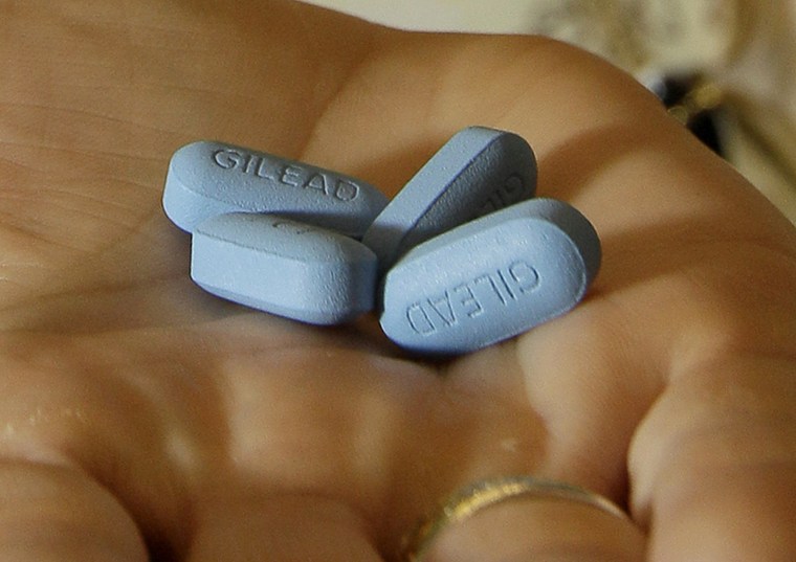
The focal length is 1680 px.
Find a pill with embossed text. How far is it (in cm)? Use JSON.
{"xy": [264, 189], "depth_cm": 14.3}
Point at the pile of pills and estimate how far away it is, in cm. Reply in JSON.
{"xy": [383, 246], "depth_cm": 13.9}
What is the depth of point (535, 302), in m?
0.130
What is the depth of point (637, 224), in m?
0.140
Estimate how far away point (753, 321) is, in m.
0.125
